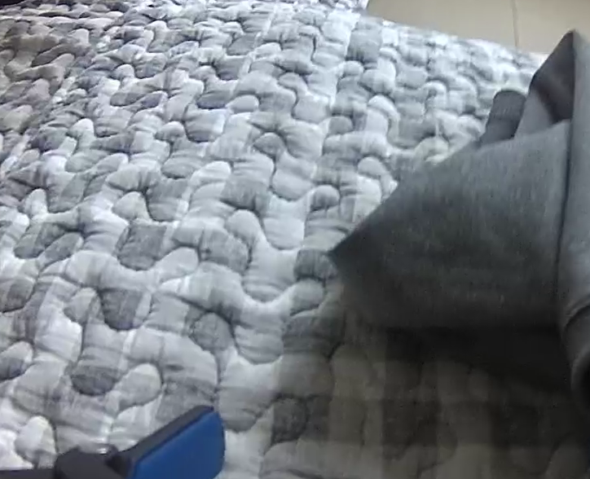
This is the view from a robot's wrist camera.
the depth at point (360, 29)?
~325 millimeters.
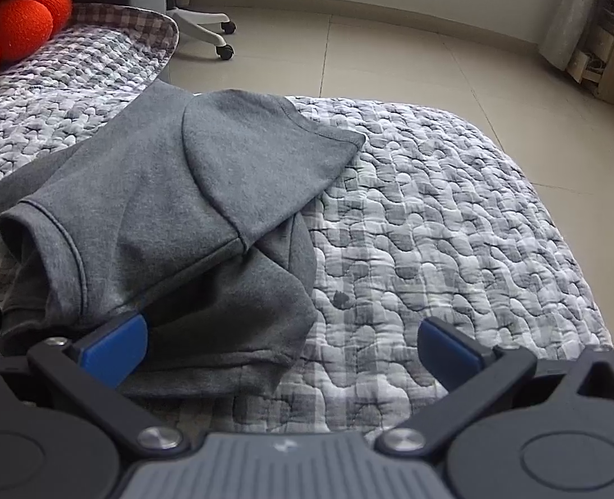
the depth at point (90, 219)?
~168 millimeters.
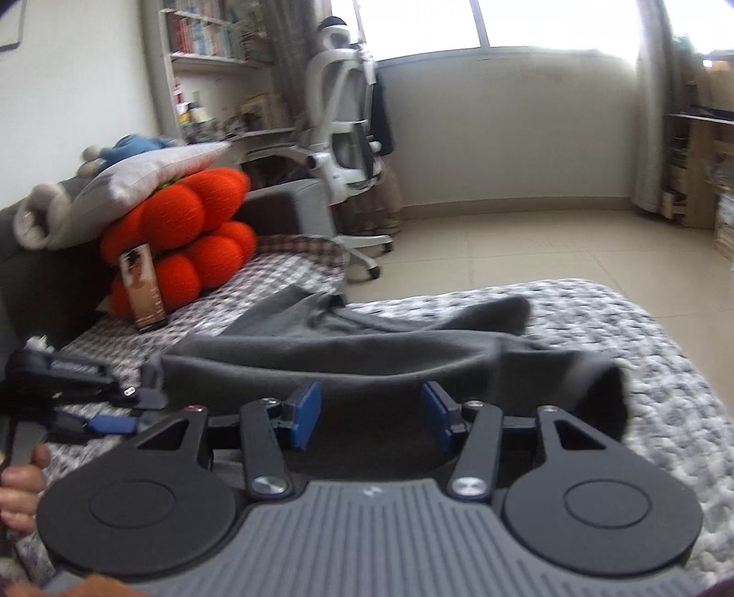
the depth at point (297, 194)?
~709 millimeters.
